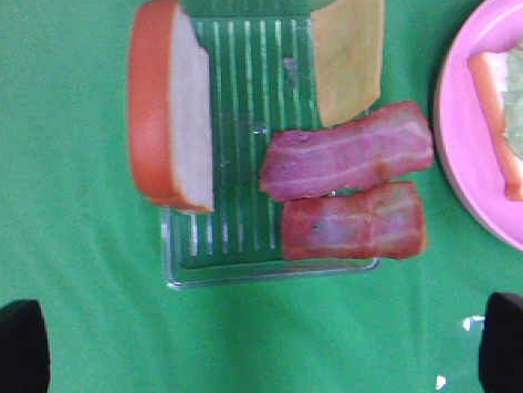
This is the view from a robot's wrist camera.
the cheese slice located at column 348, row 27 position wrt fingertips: Right 6 cm; up 5 cm; forward 27 cm.
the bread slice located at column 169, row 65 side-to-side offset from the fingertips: Left 4 cm.
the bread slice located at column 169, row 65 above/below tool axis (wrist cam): Up 4 cm.
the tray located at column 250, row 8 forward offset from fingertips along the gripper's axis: 30 cm.
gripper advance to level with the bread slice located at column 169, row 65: 15 cm.
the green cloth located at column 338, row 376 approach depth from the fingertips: 21 cm.
